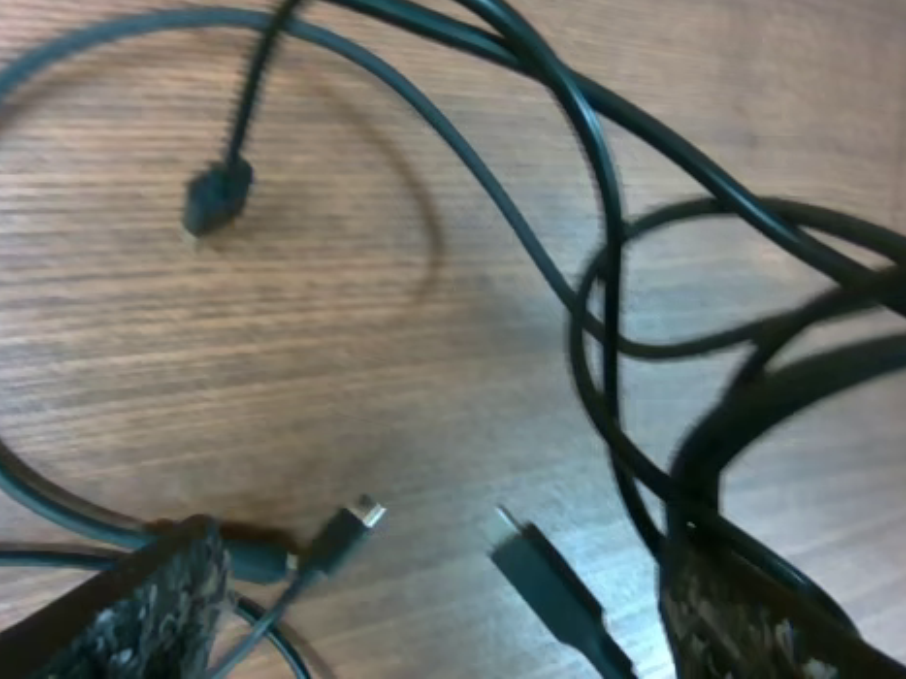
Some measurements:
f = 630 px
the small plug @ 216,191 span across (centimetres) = 1.3
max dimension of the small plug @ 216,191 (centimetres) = 2.1
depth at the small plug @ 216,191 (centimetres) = 15.6
